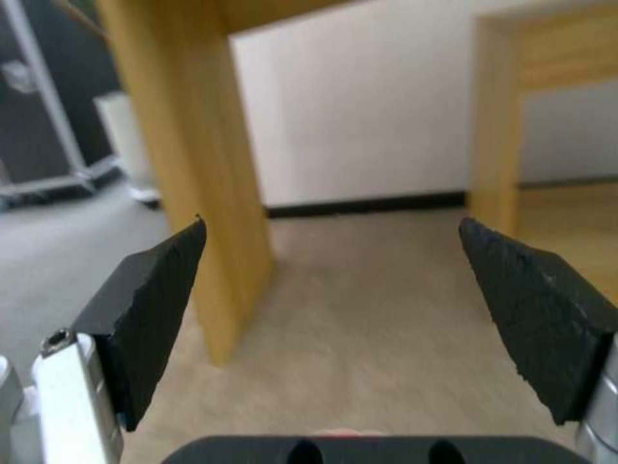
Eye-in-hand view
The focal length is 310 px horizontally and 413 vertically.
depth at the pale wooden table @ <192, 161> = 68 cm
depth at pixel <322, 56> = 105 cm
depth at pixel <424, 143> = 105 cm
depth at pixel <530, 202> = 86 cm
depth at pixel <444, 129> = 102 cm
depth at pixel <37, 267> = 146 cm
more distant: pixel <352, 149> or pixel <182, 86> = pixel <352, 149>
